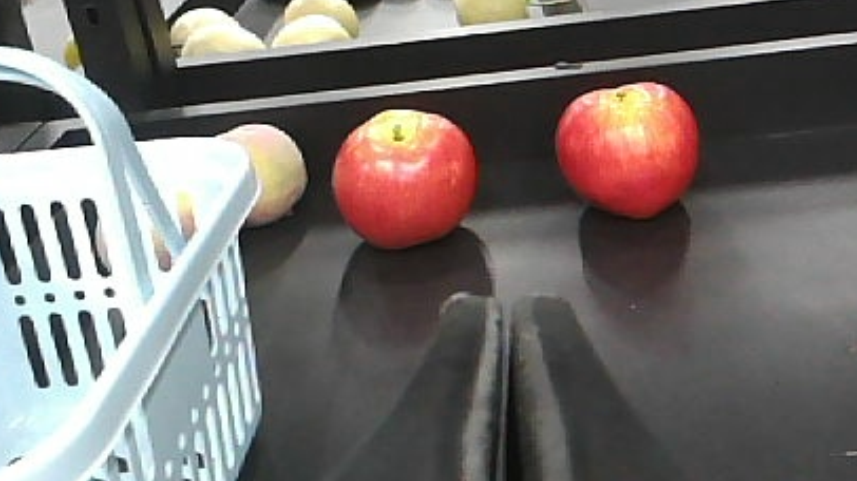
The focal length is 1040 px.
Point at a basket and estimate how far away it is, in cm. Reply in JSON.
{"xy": [47, 389], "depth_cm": 58.5}
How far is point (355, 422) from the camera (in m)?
0.556
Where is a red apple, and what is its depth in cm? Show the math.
Location: (627, 140)
Edge pixels: (556, 150), (697, 150)
Size in the image = 697 - 556 = 141 px
True size ~ 9.6 cm
Depth = focal length * true size / size in the image = 1040 * 9.6 / 141 = 70.8 cm
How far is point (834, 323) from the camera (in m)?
0.586
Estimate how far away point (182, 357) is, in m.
0.433
